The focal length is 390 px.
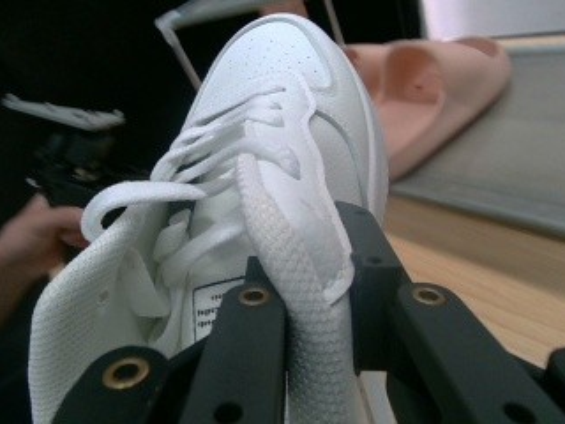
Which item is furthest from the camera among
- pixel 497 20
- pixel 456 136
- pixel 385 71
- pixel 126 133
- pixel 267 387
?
pixel 497 20

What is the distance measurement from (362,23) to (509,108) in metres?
1.384

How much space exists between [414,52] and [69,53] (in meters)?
1.103

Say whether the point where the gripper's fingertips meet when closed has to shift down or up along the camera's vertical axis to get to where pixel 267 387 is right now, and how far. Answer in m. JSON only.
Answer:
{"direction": "down", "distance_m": 0.017}

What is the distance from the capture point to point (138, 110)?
4.213 feet

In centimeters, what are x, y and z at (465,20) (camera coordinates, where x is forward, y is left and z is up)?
(165.5, -79.8, 83.6)

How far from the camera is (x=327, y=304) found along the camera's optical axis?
0.072 metres

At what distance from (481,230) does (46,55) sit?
124.7cm

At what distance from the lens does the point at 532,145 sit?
1.074ft

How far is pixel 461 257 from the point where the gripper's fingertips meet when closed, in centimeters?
21.0

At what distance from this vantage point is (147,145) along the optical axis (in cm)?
133.8

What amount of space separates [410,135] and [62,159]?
31.4 centimetres

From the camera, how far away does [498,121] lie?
0.368 metres

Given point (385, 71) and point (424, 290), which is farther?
point (385, 71)

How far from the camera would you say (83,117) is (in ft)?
1.095

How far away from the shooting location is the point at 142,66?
125.1 centimetres

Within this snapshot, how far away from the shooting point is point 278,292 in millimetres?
73

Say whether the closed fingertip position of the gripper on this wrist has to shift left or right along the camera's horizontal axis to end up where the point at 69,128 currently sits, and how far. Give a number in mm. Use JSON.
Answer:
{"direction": "left", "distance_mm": 196}

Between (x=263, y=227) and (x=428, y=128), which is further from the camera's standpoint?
(x=428, y=128)

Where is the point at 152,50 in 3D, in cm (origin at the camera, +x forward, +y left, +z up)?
(125.6, 42.6, 53.0)

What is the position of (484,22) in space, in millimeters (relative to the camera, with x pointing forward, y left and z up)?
(1599, -853, 801)

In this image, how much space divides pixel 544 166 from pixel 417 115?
0.393 feet

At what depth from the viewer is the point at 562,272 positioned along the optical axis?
24.3 centimetres

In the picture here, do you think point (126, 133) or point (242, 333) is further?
point (126, 133)

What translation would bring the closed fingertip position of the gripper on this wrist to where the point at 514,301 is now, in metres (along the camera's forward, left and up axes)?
(0.130, -0.139, -0.051)

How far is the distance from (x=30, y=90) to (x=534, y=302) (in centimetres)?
130.4

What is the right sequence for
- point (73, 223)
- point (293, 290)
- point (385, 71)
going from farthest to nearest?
point (385, 71) → point (73, 223) → point (293, 290)
